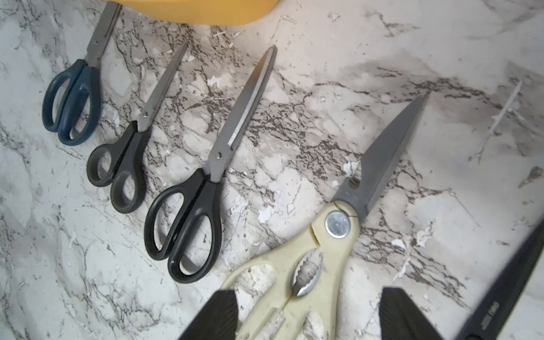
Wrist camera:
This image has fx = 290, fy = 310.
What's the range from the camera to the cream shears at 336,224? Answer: About 0.168 meters
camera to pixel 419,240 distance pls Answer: About 0.159 meters
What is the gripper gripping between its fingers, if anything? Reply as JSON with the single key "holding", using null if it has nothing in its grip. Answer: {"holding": null}
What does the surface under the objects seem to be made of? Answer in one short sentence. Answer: It looks like marble or a marble-patterned material.
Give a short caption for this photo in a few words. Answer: Assorted scissors on a marbled surface
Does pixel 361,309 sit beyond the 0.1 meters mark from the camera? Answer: Yes
